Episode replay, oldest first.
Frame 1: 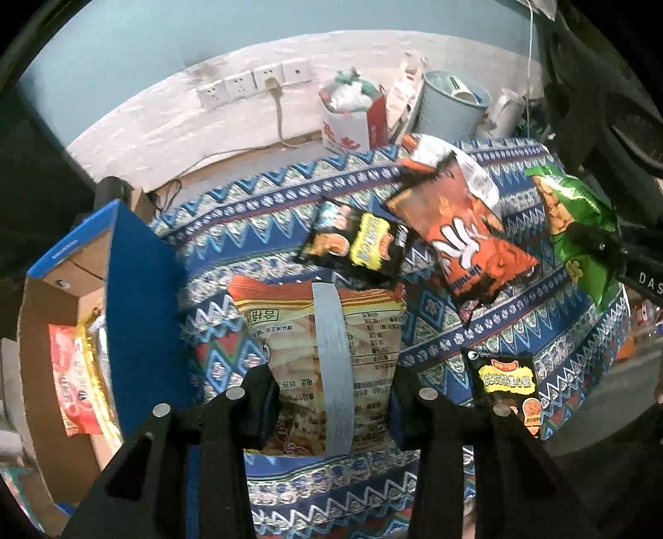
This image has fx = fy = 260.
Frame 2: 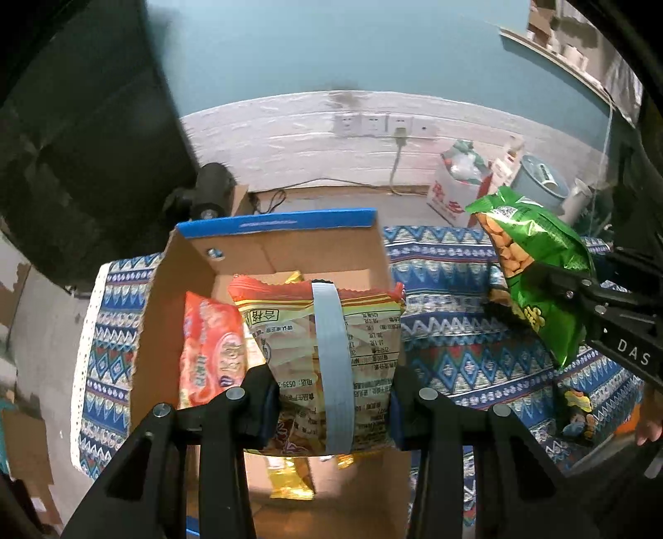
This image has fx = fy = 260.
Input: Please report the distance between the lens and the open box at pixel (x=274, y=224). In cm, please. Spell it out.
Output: twenty-five centimetres
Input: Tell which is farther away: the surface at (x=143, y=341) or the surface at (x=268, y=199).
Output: the surface at (x=268, y=199)
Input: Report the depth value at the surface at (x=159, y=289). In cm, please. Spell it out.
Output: twenty-two centimetres
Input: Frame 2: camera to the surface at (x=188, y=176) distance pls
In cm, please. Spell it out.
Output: seventy-two centimetres
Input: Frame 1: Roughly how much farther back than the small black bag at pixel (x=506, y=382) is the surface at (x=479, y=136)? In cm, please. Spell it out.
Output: sixty-seven centimetres
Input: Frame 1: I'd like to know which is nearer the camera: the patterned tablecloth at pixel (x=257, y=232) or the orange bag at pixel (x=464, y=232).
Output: the orange bag
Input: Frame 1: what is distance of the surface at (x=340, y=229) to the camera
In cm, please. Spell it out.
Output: twenty-three centimetres
